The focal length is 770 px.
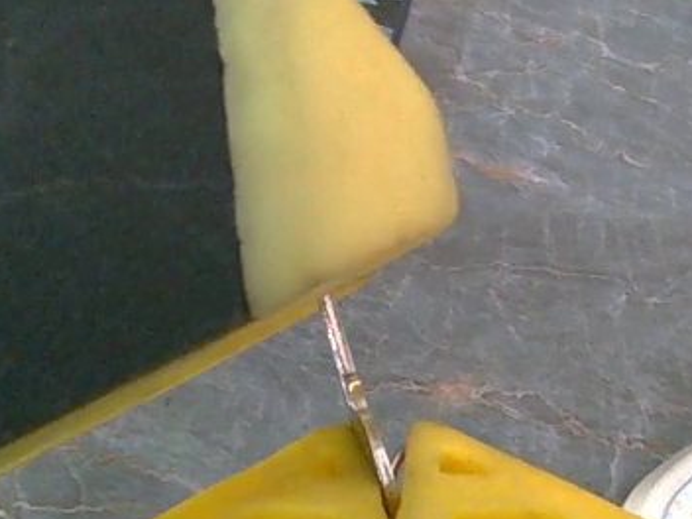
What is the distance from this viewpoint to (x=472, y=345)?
286 millimetres

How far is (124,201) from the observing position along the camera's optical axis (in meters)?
0.05

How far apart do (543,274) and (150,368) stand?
270 mm

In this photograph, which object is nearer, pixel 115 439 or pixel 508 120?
pixel 115 439

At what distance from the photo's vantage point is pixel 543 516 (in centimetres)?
7.3

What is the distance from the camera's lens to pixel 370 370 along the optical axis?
0.28 m

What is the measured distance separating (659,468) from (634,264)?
93 mm

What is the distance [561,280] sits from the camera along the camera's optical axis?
303mm

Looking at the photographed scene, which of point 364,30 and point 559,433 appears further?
point 559,433

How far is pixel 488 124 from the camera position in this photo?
0.34 metres

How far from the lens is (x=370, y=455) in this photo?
8.4cm

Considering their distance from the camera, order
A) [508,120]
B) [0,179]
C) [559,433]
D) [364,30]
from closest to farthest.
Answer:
[0,179], [364,30], [559,433], [508,120]

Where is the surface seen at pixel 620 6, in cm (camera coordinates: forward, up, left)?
(38.5, 13.3, -14.5)

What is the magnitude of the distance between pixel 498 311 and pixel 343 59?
0.24 m

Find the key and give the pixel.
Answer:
(356,392)

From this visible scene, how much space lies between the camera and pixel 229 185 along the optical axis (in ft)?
0.17

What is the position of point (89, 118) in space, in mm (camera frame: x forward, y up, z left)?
(50, 9, 17)

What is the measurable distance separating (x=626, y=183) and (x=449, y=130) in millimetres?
81
